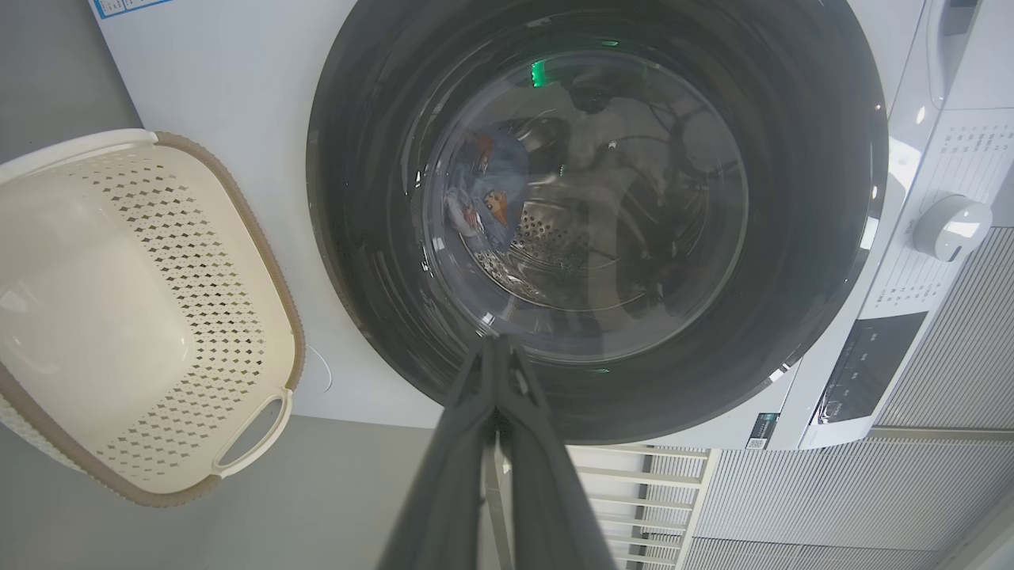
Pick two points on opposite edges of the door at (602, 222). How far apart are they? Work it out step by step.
True size ≈ 42.5 cm
Edges: (313, 222), (863, 222)
Apparent size = 863 - 313 = 550 px
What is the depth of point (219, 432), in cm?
36.5
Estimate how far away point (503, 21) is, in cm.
26.7
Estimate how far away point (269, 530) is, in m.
0.536
